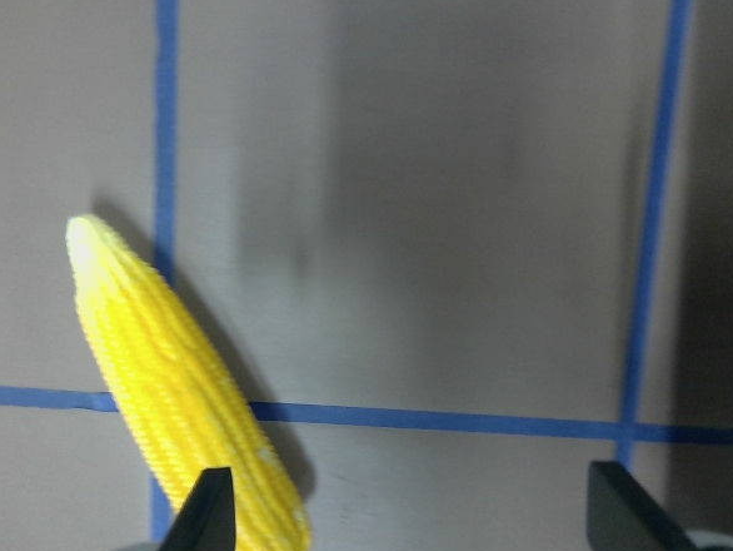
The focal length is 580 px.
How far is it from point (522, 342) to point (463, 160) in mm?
91

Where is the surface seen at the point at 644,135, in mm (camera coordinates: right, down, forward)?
(126, -63, 264)

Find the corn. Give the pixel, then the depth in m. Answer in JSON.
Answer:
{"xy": [181, 392], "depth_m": 0.255}

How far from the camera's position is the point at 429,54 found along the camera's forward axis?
0.844ft

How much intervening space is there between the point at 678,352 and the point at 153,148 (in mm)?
266

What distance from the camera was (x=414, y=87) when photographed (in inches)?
10.22

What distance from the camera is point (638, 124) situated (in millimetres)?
263

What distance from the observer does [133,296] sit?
10.08 inches

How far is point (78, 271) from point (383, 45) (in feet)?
0.56

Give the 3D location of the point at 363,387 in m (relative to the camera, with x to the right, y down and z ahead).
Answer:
(-0.002, 0.054, 0.283)

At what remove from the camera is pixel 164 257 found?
271 mm

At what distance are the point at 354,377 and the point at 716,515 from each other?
0.647ft

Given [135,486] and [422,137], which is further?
[135,486]

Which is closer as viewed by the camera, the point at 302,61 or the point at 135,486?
the point at 302,61

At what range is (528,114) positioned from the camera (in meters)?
0.26

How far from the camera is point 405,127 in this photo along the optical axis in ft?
0.86

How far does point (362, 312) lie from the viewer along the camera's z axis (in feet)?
0.91
